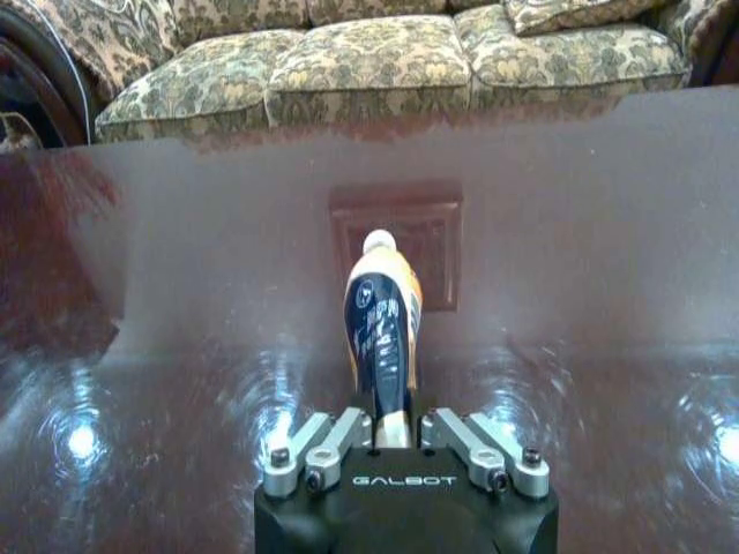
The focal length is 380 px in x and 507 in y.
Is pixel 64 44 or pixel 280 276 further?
pixel 64 44

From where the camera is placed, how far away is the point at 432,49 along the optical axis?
1.093 meters

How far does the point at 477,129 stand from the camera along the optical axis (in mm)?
620

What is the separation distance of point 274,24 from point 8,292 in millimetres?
1299

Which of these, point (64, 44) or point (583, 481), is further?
point (64, 44)

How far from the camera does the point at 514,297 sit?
0.368m

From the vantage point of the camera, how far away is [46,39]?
106.0 cm

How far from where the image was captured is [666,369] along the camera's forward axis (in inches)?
11.73

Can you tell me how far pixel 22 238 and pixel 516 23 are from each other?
1.188 meters

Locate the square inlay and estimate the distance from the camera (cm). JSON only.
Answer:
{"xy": [439, 219], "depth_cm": 46.4}

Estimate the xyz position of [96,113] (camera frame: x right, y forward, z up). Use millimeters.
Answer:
(-848, 1144, 391)

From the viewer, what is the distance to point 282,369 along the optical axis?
340 mm

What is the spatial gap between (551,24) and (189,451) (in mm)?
1161

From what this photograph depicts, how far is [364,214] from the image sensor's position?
0.489 m

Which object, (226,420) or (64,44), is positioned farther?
(64,44)

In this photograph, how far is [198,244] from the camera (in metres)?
0.489

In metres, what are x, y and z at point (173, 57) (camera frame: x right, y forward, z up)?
(-0.728, 1.366, 0.622)

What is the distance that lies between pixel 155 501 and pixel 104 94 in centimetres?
122.4
